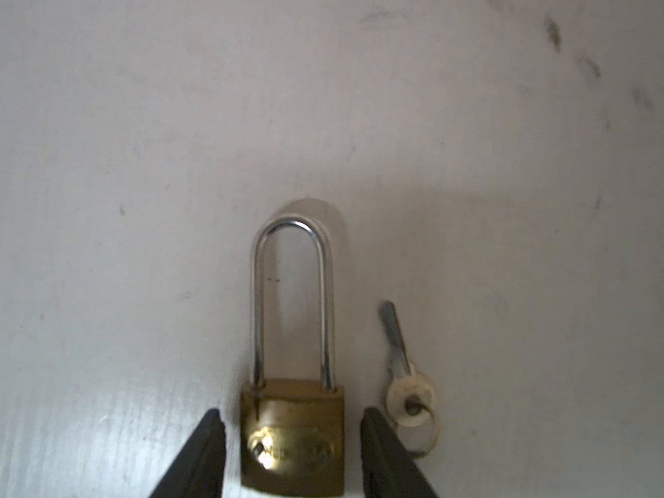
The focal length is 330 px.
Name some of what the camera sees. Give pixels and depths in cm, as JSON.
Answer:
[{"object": "brass padlock", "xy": [292, 442], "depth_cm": 9.4}, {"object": "white table", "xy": [65, 156], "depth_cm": 9.9}, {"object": "single key", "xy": [402, 370], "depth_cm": 10.5}]

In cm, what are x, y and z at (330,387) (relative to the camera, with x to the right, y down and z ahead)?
(-0.1, 3.8, 9.9)

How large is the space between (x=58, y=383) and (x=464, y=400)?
12.9 centimetres

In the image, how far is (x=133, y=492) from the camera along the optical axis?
0.335 ft

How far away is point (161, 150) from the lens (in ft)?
0.332

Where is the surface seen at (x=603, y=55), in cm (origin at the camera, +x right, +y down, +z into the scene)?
(8.1, -5.5, 10.8)

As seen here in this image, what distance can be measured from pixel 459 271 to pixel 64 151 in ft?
0.434

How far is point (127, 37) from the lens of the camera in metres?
0.100

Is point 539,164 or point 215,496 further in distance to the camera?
point 539,164

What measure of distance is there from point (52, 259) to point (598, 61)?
181 mm

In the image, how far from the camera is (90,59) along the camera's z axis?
0.100m

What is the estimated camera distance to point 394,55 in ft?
0.345

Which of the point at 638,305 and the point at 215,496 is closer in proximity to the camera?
the point at 215,496

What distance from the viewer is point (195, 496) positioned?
69 mm

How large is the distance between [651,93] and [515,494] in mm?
119

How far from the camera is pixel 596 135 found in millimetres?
108

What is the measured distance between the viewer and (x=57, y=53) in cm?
9.9
